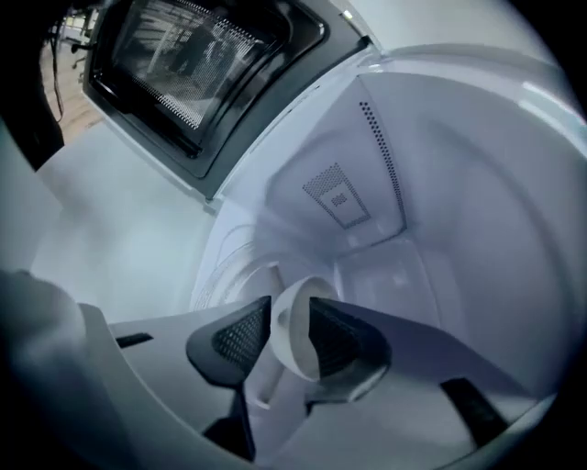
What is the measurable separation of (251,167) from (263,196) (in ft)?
0.129

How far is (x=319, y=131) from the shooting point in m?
0.101

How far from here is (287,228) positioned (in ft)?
0.679

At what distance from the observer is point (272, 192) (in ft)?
0.539

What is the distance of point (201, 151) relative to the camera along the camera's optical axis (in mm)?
130

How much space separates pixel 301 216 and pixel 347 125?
5.50 inches

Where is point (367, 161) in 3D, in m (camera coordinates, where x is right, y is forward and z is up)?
(0.083, 0.131, 0.078)

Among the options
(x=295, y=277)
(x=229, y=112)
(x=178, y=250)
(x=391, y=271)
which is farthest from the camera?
(x=391, y=271)

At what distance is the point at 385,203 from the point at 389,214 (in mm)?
29

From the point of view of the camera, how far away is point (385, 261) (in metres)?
0.236

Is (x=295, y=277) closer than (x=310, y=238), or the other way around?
(x=295, y=277)

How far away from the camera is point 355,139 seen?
0.107 m

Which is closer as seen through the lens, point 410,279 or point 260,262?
point 260,262

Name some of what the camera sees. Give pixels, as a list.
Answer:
- glass turntable (229, 267)
- white bowl (296, 340)

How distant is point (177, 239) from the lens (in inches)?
5.54

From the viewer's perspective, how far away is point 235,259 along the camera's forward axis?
0.135 m

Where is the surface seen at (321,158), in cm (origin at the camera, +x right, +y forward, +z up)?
(3.2, 13.7, 7.9)

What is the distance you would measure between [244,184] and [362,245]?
0.247m
